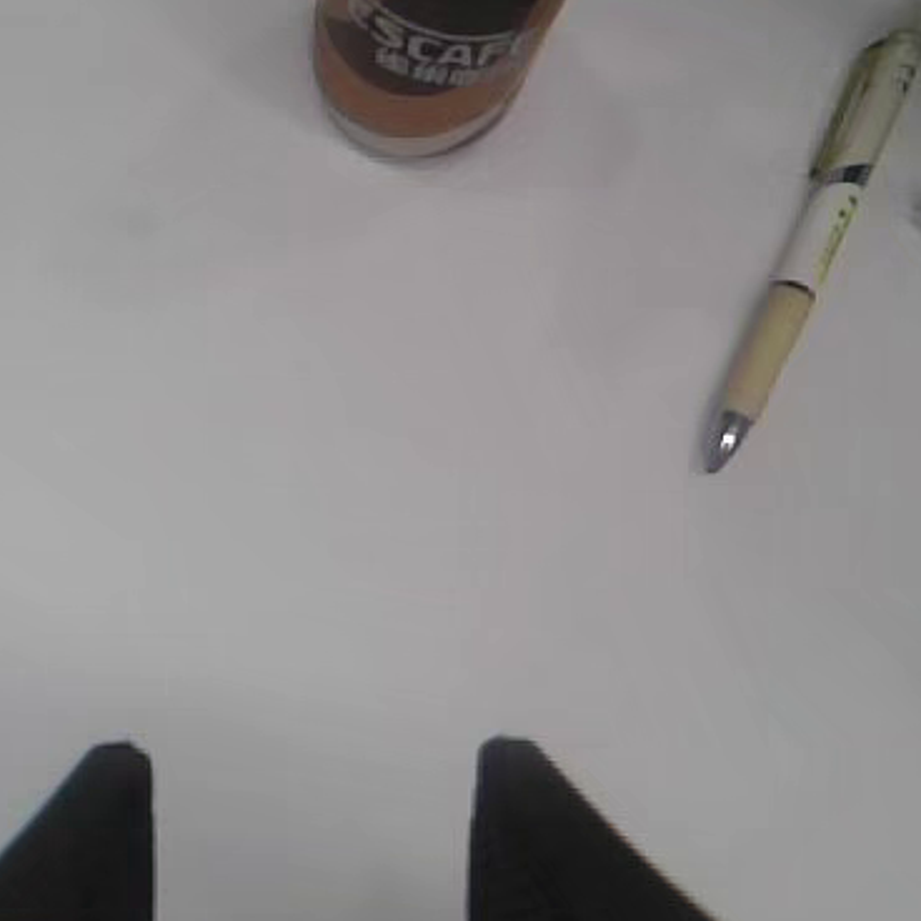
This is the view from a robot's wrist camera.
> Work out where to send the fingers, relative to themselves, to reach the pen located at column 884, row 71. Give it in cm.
right: 15.9 cm, then up: 6.2 cm, then forward: 26.0 cm
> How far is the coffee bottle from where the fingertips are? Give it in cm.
roughly 20.5 cm
